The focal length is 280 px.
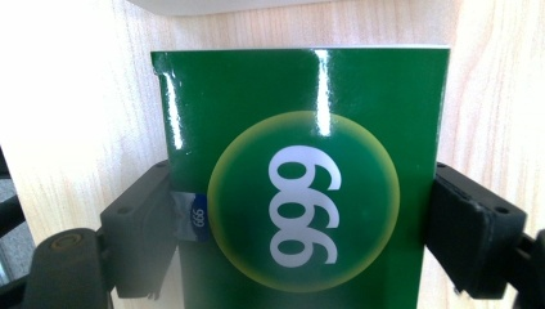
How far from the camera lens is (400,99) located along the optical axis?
0.232 feet

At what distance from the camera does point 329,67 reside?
69 mm

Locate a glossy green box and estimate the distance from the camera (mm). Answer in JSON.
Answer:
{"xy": [302, 129], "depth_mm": 73}

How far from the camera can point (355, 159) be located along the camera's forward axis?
0.243 ft

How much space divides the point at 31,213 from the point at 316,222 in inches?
7.15

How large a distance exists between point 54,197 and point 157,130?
0.254ft

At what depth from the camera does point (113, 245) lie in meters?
0.07

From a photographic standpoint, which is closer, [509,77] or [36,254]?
[36,254]

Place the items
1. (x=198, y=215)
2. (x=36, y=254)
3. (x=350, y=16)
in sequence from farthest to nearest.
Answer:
(x=350, y=16)
(x=198, y=215)
(x=36, y=254)

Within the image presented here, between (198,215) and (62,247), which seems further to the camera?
(198,215)

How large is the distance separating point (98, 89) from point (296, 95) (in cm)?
12.7

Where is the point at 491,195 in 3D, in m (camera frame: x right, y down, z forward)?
(0.055, 0.010, 0.070)

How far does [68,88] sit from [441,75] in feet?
0.56

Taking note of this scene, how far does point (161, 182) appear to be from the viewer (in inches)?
3.11

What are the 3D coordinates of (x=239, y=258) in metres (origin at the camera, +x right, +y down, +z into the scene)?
(-0.010, 0.031, 0.082)

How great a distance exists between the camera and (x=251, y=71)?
0.231 ft

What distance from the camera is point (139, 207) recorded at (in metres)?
0.07

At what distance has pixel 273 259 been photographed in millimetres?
81
